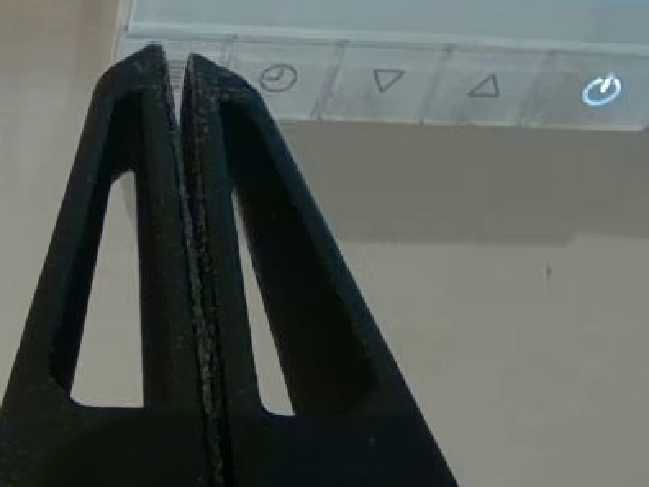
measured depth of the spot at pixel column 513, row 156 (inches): 8
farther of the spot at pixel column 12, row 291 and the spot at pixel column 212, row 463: spot at pixel column 12, row 291
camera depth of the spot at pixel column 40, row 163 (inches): 7
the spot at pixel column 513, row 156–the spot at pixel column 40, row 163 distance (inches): 3
